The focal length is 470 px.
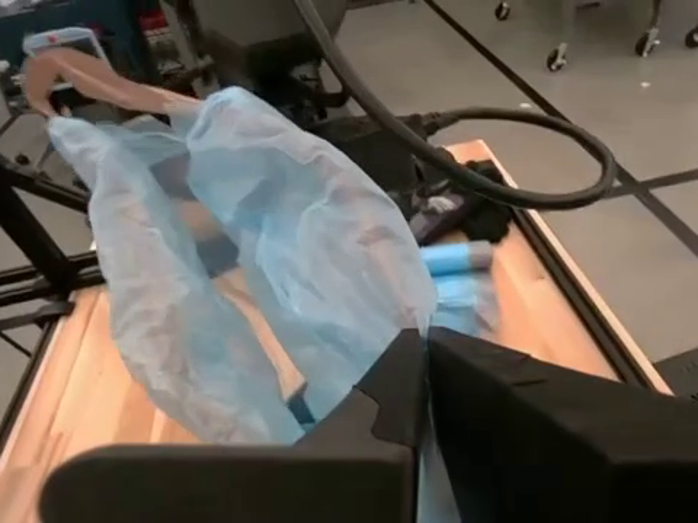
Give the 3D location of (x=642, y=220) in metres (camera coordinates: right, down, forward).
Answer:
(1.150, -0.163, 1.772)

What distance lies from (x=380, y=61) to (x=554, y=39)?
4.007 ft

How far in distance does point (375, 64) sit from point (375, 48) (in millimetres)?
335

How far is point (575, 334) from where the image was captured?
0.56m

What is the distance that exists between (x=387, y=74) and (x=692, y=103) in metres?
1.80

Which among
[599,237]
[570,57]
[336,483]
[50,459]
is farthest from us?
[570,57]

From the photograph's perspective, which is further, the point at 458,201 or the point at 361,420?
the point at 458,201

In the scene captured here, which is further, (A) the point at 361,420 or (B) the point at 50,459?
(B) the point at 50,459

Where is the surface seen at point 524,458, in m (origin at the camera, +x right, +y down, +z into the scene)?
(0.022, 0.025, 0.059)

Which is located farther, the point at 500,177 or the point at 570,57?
the point at 570,57

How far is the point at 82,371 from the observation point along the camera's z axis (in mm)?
663

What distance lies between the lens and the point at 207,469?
0.04 meters

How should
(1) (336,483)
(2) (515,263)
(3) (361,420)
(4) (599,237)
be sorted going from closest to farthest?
(1) (336,483), (3) (361,420), (2) (515,263), (4) (599,237)

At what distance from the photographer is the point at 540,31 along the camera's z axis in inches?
131.10

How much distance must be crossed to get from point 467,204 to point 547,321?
23.6 cm

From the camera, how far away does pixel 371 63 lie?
11.079 feet

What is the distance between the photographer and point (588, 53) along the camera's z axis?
2.95 m

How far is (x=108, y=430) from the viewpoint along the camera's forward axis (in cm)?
58.2

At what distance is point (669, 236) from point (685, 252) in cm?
9.7

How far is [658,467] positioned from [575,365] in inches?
21.65

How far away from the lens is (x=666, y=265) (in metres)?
1.58

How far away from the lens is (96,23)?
221.5cm

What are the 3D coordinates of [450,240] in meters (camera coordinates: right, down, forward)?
(0.158, -0.033, 0.723)
